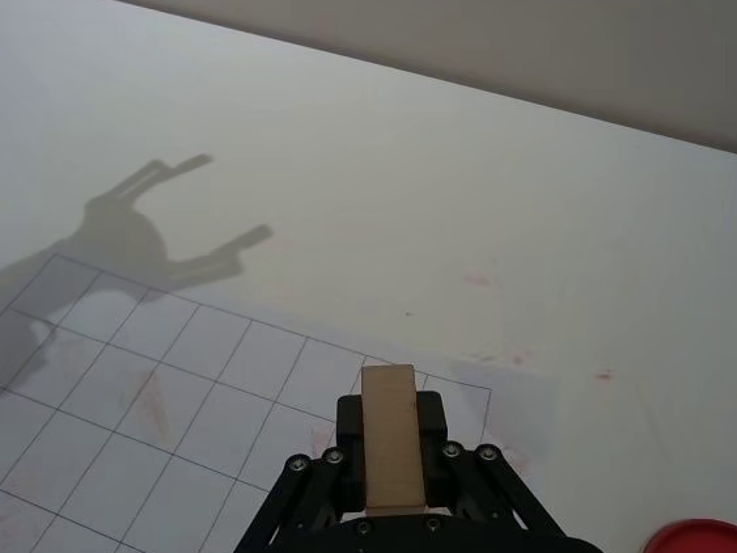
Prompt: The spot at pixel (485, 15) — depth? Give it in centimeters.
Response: The spot at pixel (485, 15) sits about 36.7 centimeters away.

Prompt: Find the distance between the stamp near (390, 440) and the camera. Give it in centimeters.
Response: About 14.9 centimeters from the camera.

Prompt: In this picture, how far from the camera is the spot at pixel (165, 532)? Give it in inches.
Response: It's roughly 8.7 inches from the lens.

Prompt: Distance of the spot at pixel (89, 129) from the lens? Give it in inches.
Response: 15.1 inches, roughly.

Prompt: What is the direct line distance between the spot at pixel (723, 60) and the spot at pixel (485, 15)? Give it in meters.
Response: I'd say 0.157 meters.

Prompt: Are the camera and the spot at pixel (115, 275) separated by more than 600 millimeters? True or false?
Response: False.

